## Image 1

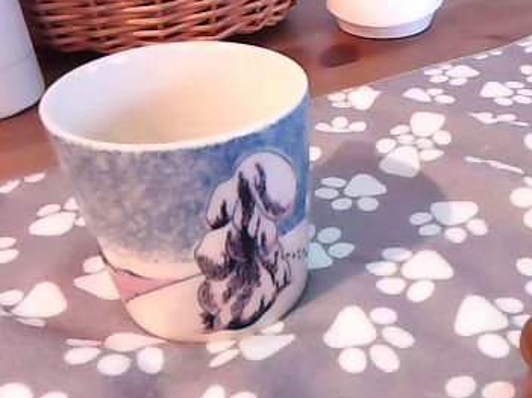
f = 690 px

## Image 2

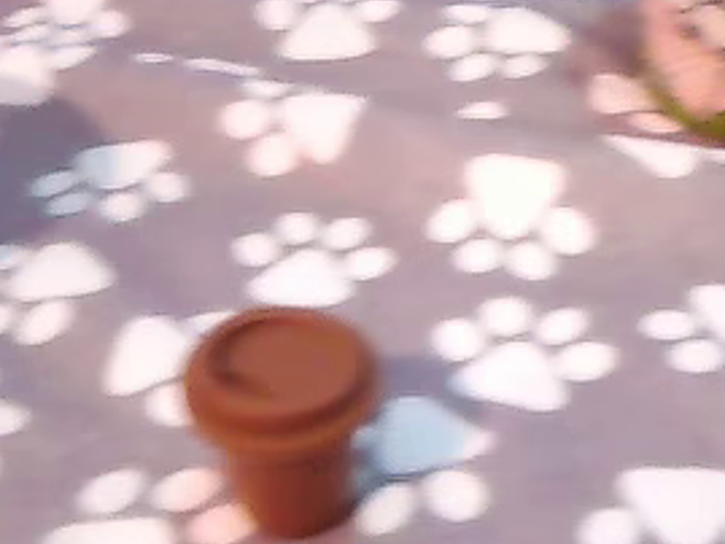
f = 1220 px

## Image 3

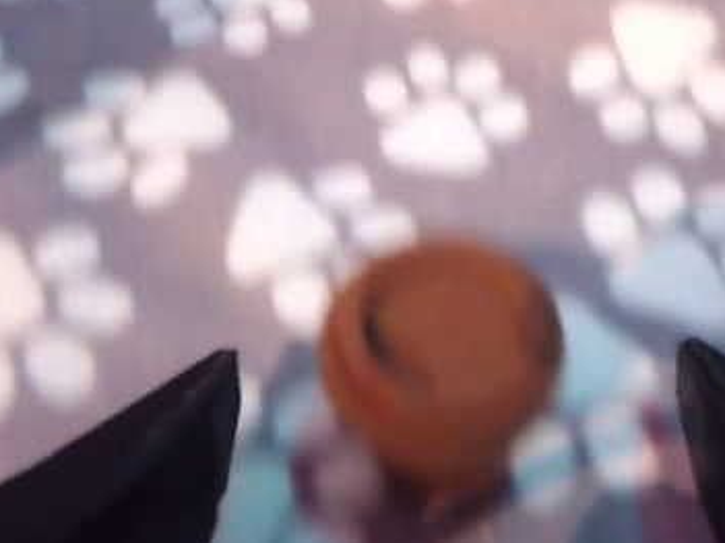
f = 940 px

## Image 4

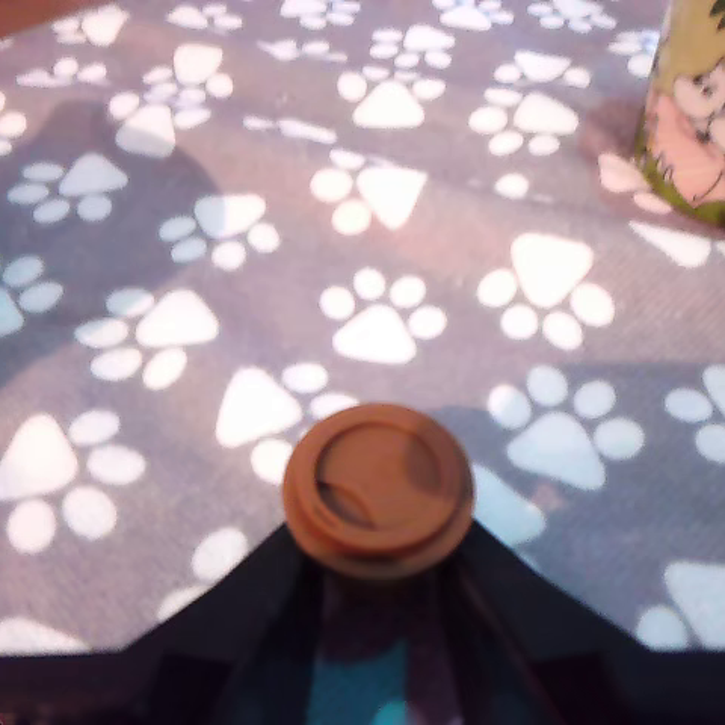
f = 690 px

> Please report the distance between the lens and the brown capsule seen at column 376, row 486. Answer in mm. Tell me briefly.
It's about 104 millimetres away.
